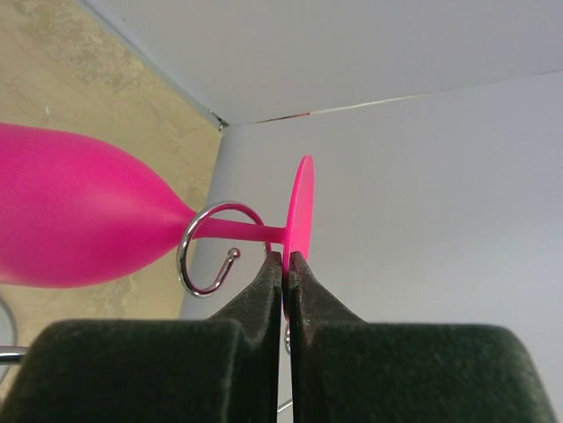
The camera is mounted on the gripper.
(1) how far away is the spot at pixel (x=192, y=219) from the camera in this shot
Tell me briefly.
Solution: Maybe 0.153 metres.
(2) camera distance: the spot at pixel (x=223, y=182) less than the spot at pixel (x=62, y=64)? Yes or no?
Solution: no
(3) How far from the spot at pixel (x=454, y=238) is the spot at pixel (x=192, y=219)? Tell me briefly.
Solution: Best guess: 0.399 metres.
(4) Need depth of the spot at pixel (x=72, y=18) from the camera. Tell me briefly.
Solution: 0.418 metres, roughly.
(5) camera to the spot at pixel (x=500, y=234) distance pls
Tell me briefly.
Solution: 0.429 metres or so.
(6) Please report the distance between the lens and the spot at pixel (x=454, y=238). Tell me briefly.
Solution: Somewhere near 0.452 metres.
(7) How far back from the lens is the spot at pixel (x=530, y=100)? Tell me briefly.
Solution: I'd estimate 0.463 metres.
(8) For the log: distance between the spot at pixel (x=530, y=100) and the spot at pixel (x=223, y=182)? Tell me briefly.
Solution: They're about 0.500 metres apart.
